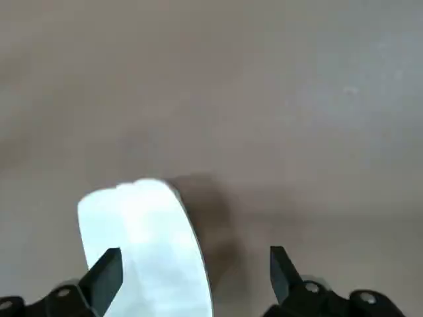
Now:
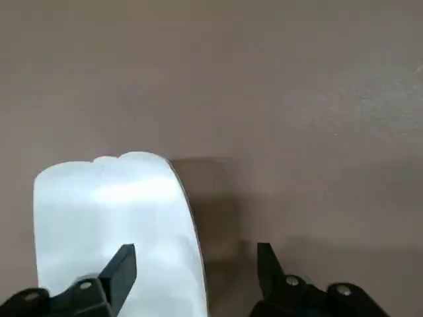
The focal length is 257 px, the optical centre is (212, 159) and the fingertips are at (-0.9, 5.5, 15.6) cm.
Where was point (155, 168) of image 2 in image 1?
[160, 189]
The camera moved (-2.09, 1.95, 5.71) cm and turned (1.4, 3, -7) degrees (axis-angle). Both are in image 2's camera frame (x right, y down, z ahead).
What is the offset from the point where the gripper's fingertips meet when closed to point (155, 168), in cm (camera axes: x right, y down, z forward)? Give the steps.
Match in image 1: (160, 189)
Lens distortion: small
With the camera's turn undone = (160, 189) rotated by (-1.4, -3, 7) degrees = (142, 188)
Disparity in y = 188 - 168 = 20 px
Pixels from centre = 188 - 159 = 29 px
Depth = (focal length · move down - pixels from centre · move ahead) / disparity = (257 · 1.95 - 29 · 5.71) / 20 = (501.15 - 165.59) / 20 = 335.56 / 20 = 16.8 cm
Right of the camera = (x - centre x) · depth / focal length = (155 - 212) · 16.8 / 257 = -3.7 cm
Down from the camera = (y - centre y) · depth / focal length = (168 - 159) · 16.8 / 257 = 0.6 cm
Offset = (right, down, depth) - fingertips = (-3.7, 0.6, 16.8) - (-0.9, 5.5, 15.6) = (-2.8, -4.9, 1.2) cm
Would closing now pinch that exact spot? no
